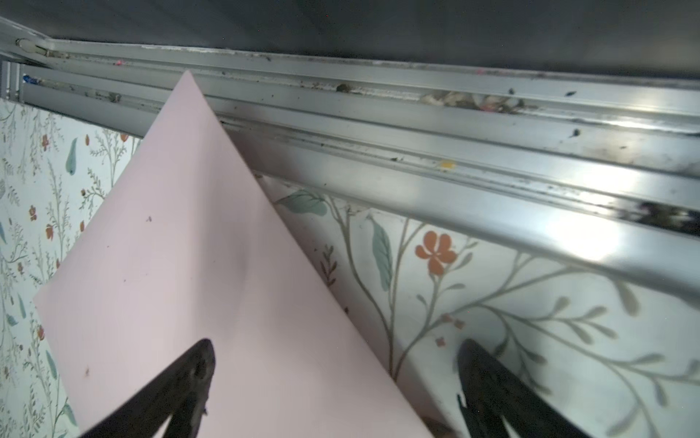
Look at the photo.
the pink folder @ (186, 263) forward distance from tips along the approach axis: 5.4 centimeters
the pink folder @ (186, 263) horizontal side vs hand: left
